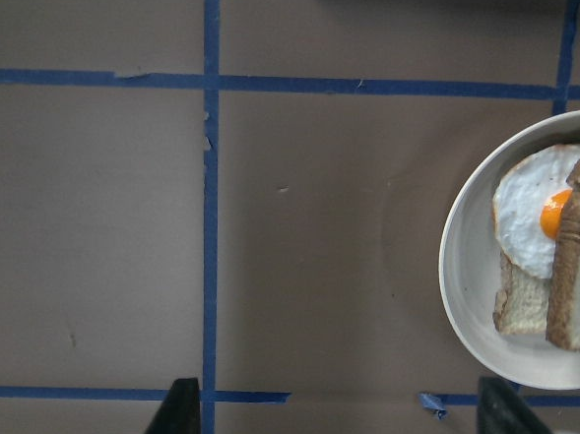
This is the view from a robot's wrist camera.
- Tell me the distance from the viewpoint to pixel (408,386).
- 14.1 inches
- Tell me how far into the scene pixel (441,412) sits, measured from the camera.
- 14.2 inches
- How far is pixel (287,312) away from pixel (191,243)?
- 3.5 inches
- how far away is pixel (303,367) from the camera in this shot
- 13.9 inches
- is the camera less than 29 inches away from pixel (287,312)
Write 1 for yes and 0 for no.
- 1
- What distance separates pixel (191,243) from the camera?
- 13.1 inches
